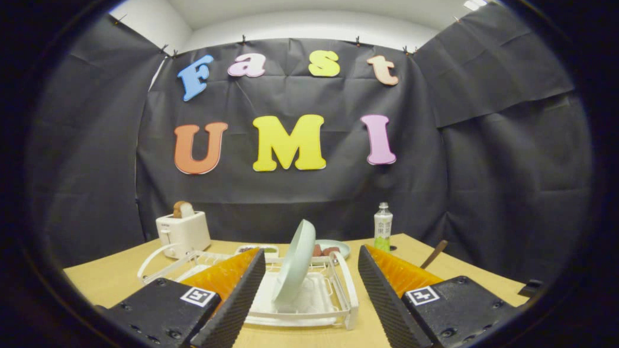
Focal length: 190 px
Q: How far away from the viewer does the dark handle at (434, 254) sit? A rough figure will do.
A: 27 centimetres
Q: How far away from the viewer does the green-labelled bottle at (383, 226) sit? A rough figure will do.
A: 55 centimetres
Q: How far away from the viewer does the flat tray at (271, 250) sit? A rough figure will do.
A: 65 centimetres
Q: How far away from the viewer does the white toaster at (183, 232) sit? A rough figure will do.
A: 48 centimetres
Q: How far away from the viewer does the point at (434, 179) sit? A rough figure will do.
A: 91 centimetres
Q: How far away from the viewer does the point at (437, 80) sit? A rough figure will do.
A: 87 centimetres
